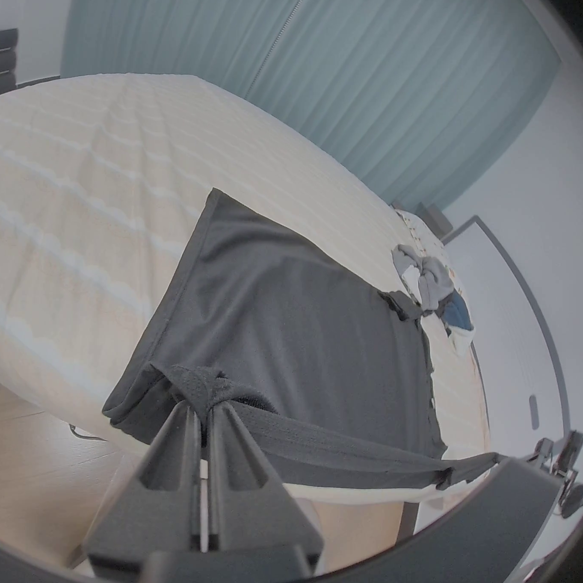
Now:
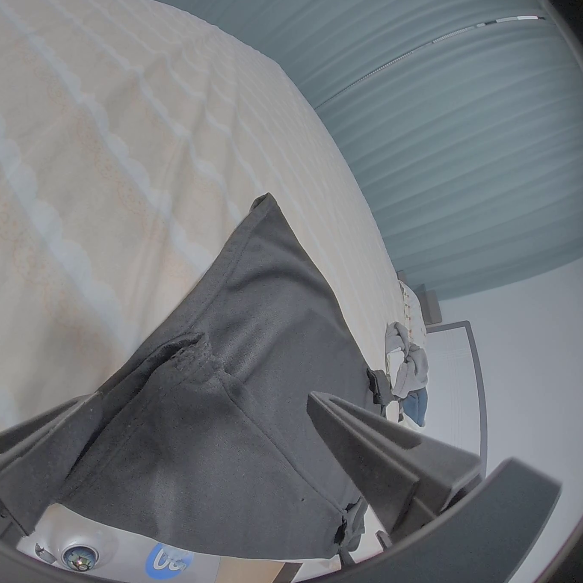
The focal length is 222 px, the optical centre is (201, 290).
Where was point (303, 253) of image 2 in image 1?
[262, 218]
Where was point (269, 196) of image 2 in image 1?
[214, 190]
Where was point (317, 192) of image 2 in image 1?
[266, 168]
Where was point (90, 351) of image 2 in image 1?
[123, 322]
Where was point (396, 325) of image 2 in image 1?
[400, 247]
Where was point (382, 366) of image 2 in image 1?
[399, 288]
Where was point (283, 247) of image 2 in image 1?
[242, 220]
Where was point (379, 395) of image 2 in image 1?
[402, 312]
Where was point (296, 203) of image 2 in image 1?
[247, 185]
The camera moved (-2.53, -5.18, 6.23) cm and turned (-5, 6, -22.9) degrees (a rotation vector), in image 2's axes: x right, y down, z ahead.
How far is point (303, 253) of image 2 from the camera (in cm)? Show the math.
Same point in image 1: (262, 218)
Lens distortion: too large to triangulate
Depth ≈ 25.9 cm
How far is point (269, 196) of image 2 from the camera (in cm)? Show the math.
Same point in image 1: (214, 190)
Lens distortion: too large to triangulate
Depth ≈ 23.1 cm
